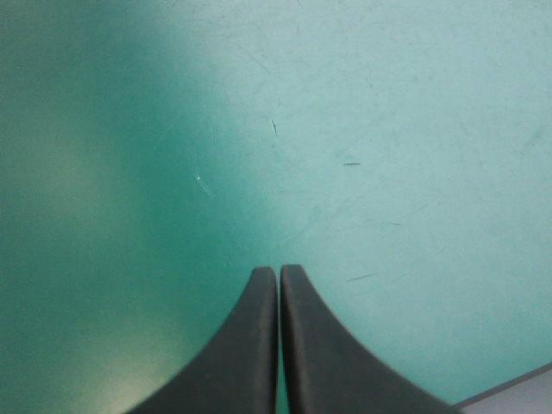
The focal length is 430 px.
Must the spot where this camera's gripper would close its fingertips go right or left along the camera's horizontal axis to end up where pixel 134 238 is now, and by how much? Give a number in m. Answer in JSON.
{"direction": "left", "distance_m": 0.081}

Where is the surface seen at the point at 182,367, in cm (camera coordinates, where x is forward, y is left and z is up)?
(22.2, 4.7, -9.4)

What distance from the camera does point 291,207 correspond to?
0.795 ft

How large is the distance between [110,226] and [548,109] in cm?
26.0

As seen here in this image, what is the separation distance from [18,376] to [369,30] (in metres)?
0.28

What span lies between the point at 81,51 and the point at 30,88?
0.04 meters

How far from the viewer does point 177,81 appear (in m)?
0.28

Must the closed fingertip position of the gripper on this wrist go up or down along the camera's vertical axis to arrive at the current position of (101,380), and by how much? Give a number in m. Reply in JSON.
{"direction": "down", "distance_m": 0.070}

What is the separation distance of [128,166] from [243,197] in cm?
7.5

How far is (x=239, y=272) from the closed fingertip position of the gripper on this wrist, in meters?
0.12

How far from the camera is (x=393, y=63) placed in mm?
265

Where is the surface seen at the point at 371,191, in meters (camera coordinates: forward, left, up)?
(0.241, -0.056, -0.003)

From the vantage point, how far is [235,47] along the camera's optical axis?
28.0cm

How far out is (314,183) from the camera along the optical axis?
246 millimetres

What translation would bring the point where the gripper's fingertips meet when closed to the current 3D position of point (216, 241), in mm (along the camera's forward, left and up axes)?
(120, 34, 0)

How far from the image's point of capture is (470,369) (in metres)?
0.21

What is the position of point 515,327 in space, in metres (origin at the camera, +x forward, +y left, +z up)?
(0.213, -0.120, -0.070)

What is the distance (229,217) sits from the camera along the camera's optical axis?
0.800ft

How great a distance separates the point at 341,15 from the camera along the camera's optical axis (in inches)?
11.00

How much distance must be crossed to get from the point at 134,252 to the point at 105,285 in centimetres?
2.3

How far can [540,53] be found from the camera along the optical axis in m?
0.26

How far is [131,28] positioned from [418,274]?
0.24 m
